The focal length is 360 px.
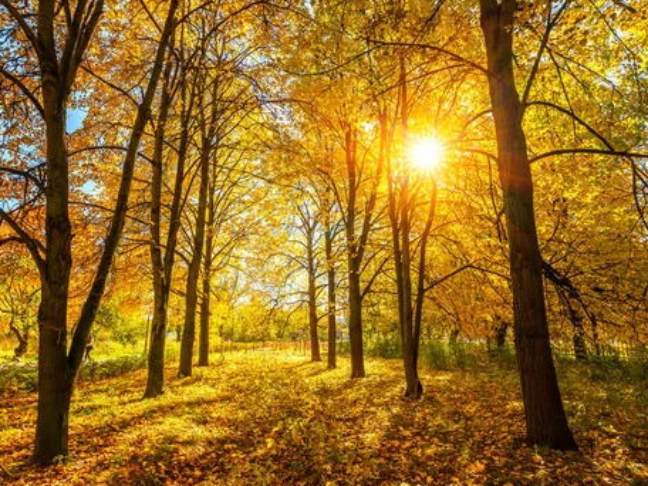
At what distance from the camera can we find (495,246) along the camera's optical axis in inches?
349

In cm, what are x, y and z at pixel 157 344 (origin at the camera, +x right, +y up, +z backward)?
(-440, -267, -912)

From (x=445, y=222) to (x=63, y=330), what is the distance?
29.1ft

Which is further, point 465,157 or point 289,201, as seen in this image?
point 289,201

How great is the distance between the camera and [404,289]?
9.01 meters

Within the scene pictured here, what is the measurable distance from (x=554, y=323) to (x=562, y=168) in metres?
3.72

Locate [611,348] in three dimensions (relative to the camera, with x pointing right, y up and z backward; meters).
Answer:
(7.93, -2.96, -10.54)

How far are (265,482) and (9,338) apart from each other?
3705 centimetres

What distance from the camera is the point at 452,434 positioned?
5.90 metres

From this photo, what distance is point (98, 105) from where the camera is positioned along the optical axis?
10528 millimetres

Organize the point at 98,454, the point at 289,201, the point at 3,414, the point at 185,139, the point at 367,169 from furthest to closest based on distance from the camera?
1. the point at 289,201
2. the point at 367,169
3. the point at 185,139
4. the point at 3,414
5. the point at 98,454

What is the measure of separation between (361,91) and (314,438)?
297 inches

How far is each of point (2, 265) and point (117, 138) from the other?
5.93 metres

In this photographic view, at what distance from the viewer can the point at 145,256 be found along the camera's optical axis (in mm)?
14513

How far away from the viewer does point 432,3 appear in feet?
25.2

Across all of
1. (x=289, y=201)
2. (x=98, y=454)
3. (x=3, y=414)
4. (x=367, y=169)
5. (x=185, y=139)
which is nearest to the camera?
(x=98, y=454)

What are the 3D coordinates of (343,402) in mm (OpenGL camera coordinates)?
(422, -3752, -8409)

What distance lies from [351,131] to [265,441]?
9.19 meters

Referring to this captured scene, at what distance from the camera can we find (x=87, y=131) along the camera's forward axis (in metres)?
10.1

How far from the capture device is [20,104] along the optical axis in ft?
20.4

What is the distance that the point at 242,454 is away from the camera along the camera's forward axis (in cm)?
531

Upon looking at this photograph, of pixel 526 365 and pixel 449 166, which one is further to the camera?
pixel 449 166

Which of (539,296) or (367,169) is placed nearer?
(539,296)
